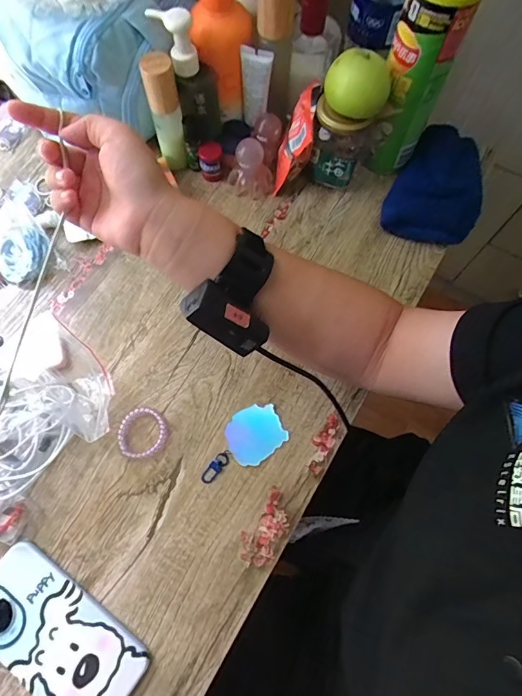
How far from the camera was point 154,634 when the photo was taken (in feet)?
1.22

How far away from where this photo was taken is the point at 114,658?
0.36 metres

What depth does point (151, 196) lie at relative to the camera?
1.003 ft

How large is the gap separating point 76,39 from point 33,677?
585 mm

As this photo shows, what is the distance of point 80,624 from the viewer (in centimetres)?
36.7

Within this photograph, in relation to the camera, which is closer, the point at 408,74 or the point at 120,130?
the point at 120,130

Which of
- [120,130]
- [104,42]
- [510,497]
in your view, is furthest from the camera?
[104,42]

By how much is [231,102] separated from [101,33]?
0.16 m

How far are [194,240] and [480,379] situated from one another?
25.1 cm

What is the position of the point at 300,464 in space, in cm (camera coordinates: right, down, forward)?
(4.0, 11.9, 42.4)

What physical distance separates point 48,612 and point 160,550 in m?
0.10

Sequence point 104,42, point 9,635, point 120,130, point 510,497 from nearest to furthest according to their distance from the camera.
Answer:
point 510,497
point 120,130
point 9,635
point 104,42

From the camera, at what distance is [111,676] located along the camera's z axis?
353mm

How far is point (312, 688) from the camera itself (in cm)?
45.4

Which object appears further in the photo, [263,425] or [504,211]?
[504,211]

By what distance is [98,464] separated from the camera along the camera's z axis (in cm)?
42.4

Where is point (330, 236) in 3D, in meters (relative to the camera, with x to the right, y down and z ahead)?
(0.086, -0.139, 0.519)

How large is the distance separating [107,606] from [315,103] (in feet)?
1.85

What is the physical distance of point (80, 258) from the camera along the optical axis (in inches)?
19.84

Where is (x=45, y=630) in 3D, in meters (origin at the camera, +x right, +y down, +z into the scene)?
(-0.189, 0.248, 0.365)

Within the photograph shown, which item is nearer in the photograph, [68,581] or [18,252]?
[68,581]

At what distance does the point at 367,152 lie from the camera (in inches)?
20.99

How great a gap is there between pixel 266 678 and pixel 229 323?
16.56 inches
